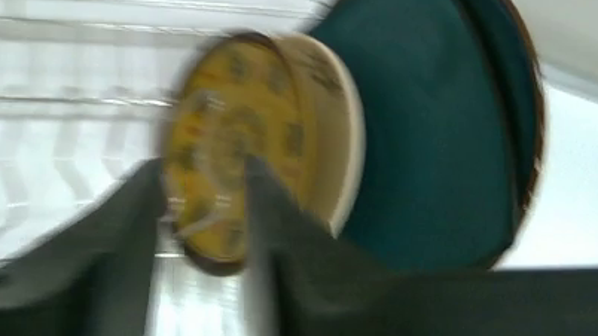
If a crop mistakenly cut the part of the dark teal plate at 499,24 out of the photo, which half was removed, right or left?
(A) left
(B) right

B

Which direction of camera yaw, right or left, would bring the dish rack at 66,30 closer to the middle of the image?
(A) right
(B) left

B

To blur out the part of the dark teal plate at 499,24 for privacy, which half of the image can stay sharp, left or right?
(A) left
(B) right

A

